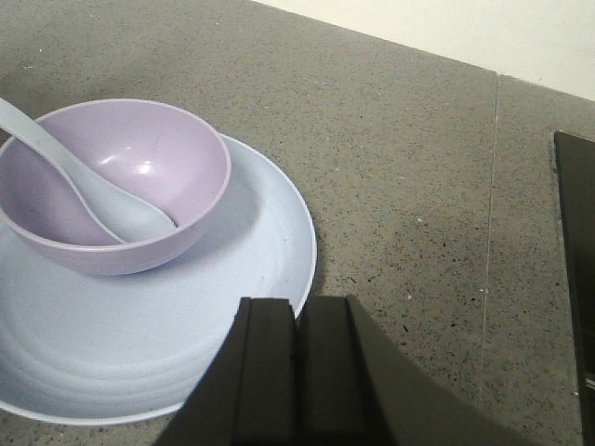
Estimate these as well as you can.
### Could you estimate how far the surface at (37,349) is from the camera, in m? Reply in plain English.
The surface at (37,349) appears at a camera distance of 0.251 m.

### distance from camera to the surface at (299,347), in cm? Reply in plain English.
Relative to the camera, the surface at (299,347) sits at a depth of 9.1 cm.

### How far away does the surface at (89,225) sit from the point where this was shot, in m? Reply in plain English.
The range from the camera to the surface at (89,225) is 0.304 m.

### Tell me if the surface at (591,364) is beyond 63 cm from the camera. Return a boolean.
False

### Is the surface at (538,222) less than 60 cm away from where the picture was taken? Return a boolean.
True

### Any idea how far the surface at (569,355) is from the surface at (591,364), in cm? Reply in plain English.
The surface at (591,364) lies at a distance from the surface at (569,355) of about 1.3 cm.

